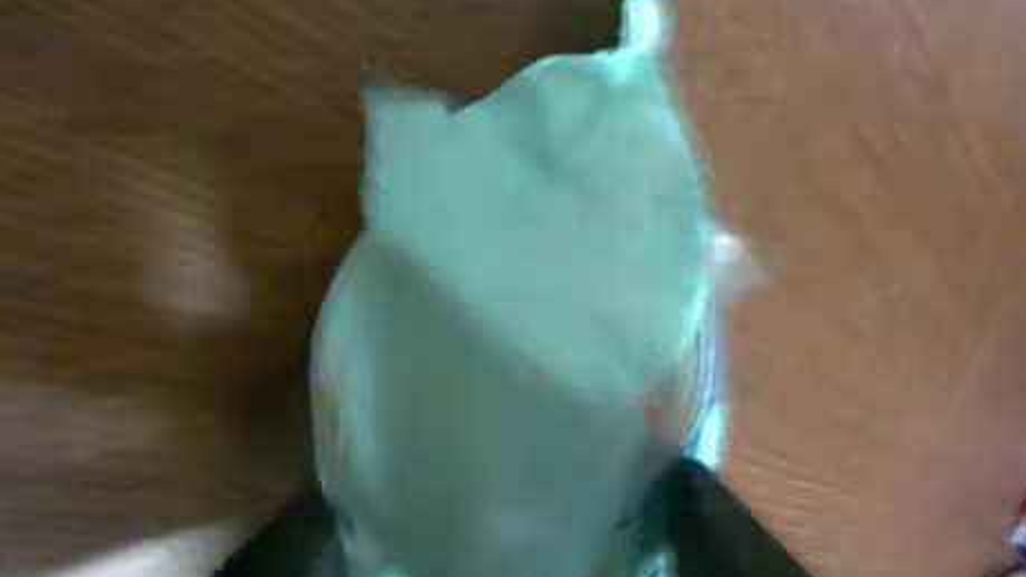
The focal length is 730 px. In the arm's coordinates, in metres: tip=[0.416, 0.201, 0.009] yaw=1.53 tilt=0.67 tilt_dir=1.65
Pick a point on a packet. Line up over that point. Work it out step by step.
Packet: pixel (524, 329)
Going straight down, the gripper lands at: (492, 502)
Offset right in the image: about 0.000 m
Offset up in the image: about 0.028 m
Image right, in the arm's axes = (cos(yaw), sin(yaw)) = (cos(1.53), sin(1.53)) = (0.041, 0.999)
Image up, in the arm's axes = (-sin(yaw), cos(yaw)) = (-0.999, 0.041)
Move = offset right * image right + offset up * image up = 0.000 * (0.041, 0.999) + 0.028 * (-0.999, 0.041) = (-0.028, 0.001) m
New position = tip + move = (0.416, 0.201) + (-0.028, 0.001) = (0.388, 0.202) m
Distance to move = sqrt((-0.028)^2 + 0.001^2) = 0.028 m
Lined up already (within 0.02 m)? 0.028 >= 0.02, so no
